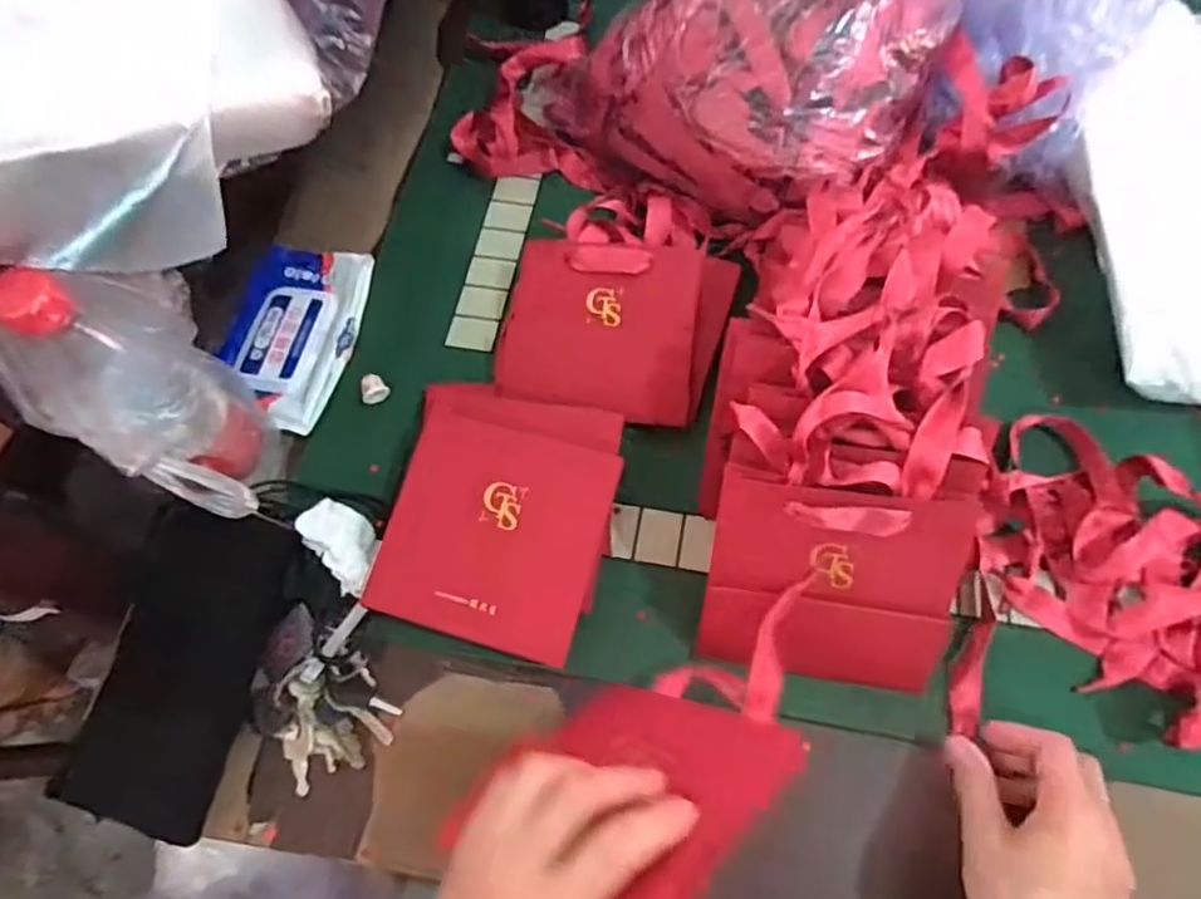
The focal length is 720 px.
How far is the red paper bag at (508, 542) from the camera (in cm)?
47.8
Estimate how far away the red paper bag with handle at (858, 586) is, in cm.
41.9
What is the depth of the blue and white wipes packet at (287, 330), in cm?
58.3
